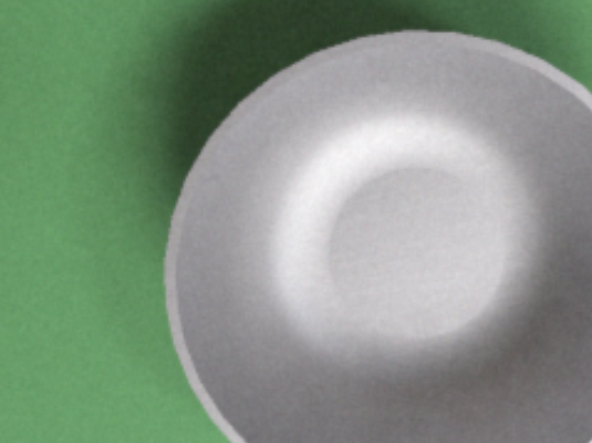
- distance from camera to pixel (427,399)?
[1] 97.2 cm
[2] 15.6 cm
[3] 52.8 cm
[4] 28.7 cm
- 4
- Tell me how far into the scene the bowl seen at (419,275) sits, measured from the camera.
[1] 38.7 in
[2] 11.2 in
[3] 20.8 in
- 2
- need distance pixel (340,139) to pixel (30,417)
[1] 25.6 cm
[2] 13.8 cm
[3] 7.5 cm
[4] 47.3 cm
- 2
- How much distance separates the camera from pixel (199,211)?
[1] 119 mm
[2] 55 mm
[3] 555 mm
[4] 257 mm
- 4
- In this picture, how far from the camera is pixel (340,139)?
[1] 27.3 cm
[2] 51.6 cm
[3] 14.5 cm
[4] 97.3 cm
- 1
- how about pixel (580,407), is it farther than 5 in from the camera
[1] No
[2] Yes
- 2
